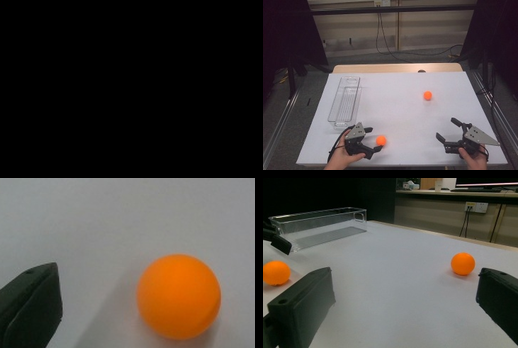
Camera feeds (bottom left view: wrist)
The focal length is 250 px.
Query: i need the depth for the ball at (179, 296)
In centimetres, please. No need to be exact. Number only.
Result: 11
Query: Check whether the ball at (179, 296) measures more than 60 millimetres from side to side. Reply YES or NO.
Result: NO
